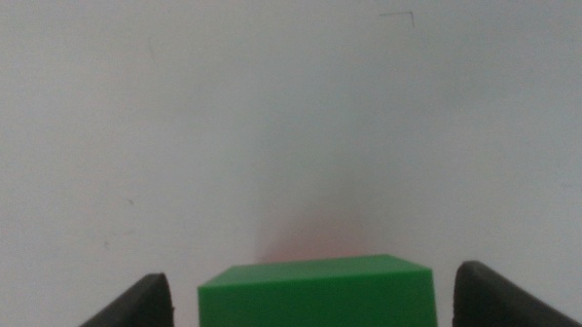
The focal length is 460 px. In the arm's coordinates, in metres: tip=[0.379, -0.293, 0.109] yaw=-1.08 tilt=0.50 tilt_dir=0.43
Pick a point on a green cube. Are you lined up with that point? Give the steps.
Green cube: at (336, 314)
Going straight down, the gripper lands at: (323, 299)
Offset right in the image ≈ 0.002 m
Offset up in the image ≈ -0.002 m
Image right, in the arm's axes = (cos(yaw), sin(yaw)) = (cos(-1.08), sin(-1.08)) = (0.471, -0.882)
Image up, in the arm's axes = (-sin(yaw), cos(yaw)) = (0.882, 0.471)
Move = offset right · image right + offset up · image up = 0.002 · (0.471, -0.882) + (-0.002) · (0.882, 0.471) = (-0.001, -0.003) m
Goal = tip + move = (0.379, -0.293) + (-0.001, -0.003) = (0.378, -0.296) m
Distance to move = √((-0.001)² + (-0.003)²) = 0.003 m
Lined up (within 0.02 m)? 0.003 < 0.02, so yes
